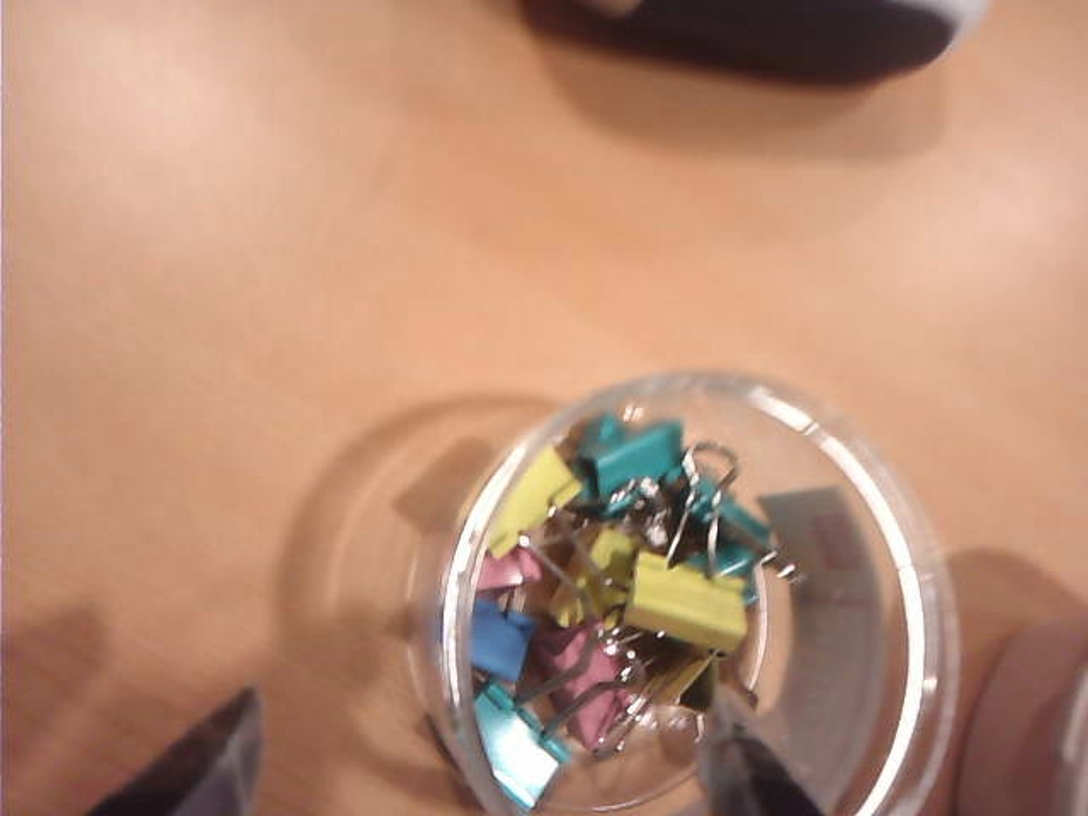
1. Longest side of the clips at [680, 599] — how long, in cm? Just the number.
2.7
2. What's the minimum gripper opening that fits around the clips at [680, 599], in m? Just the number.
0.016
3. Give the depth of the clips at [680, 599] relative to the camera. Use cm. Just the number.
16.9
